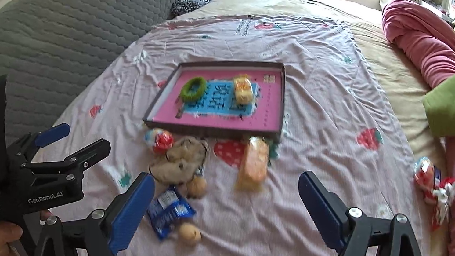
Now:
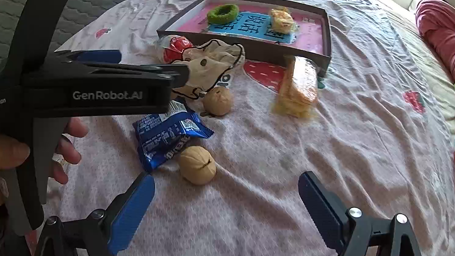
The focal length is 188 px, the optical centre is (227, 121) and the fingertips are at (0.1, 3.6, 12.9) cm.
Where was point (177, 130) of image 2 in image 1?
[173, 214]
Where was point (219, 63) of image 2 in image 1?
[192, 164]
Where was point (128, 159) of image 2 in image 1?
[146, 230]
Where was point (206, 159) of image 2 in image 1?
[193, 231]
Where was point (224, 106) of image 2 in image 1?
[201, 192]
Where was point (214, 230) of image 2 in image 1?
out of view
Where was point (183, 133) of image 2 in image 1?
[178, 216]
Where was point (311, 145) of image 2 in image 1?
[261, 211]
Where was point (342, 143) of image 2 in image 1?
[284, 207]
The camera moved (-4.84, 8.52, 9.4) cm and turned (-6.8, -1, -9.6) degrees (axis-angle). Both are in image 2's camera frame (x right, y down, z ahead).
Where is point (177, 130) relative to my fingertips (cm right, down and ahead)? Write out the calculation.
In image 1: (173, 214)
Lens distortion: too large to triangulate
Depth by eye ≈ 16.8 cm
Right of the camera = (x - centre x) × depth / focal length = (177 - 227) × 16.8 / 188 = -4.5 cm
Down from the camera = (y - centre y) × depth / focal length = (130 - 121) × 16.8 / 188 = 0.8 cm
From the fingertips = (right, down, depth) - fingertips = (-4.5, 0.8, 16.8) - (0.1, 3.6, 12.9) = (-4.6, -2.8, 3.9) cm
Would closing now pinch that exact spot? no
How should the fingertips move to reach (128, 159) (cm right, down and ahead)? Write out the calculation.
In image 1: (146, 230)
Lens distortion: too large to triangulate
Depth by eye ≈ 17.5 cm
Right of the camera ≈ -10.5 cm
Down from the camera ≈ 4.0 cm
From the fingertips = (right, down, depth) - fingertips = (-10.5, 4.0, 17.5) - (0.1, 3.6, 12.9) = (-10.6, 0.4, 4.6) cm
Would closing now pinch that exact spot? no
